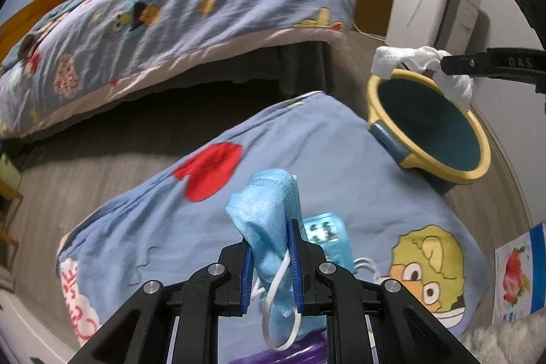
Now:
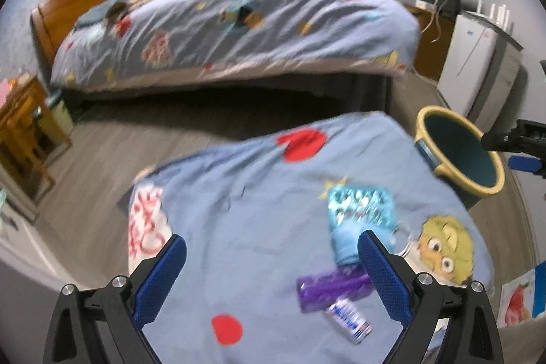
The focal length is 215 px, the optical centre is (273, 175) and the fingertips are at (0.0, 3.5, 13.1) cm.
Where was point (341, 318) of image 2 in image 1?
out of view
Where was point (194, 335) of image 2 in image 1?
out of view
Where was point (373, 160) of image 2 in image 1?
[312, 166]
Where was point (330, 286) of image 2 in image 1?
out of view
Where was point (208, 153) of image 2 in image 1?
[108, 209]
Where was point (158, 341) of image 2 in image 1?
out of view
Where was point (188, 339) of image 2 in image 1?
out of view
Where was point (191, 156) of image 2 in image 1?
[94, 217]
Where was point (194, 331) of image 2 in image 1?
out of view
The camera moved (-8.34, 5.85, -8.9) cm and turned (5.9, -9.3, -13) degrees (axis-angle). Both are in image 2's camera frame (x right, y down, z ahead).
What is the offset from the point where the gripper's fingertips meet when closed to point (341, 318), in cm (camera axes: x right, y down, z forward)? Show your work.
In image 1: out of view, so can't triangulate
Depth ≈ 18.9 cm
Right of the camera ≈ 7.5 cm
Down from the camera ≈ 15.7 cm
Offset = (right, down, depth) − fingertips = (7.5, 15.7, 18.9) − (0.0, 3.5, 13.1) = (7.5, 12.2, 5.8) cm
If I closed now, would that point be between the fingertips? no
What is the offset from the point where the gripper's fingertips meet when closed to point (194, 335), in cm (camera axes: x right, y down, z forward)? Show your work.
In image 1: out of view, so can't triangulate
Depth ≈ 17.6 cm
Right of the camera ≈ -8.7 cm
Down from the camera ≈ 17.7 cm
Offset = (right, down, depth) − fingertips = (-8.7, 17.7, 17.6) − (0.0, 3.5, 13.1) = (-8.7, 14.2, 4.5) cm
If I closed now, would that point be between the fingertips? no
